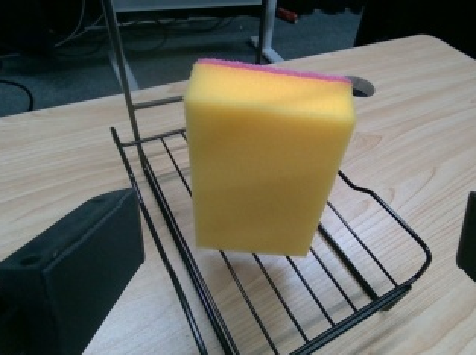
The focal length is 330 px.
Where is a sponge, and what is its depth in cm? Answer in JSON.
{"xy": [271, 116], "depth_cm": 13.0}
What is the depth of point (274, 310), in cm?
22.0
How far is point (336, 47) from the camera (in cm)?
195.2
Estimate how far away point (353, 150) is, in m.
0.34
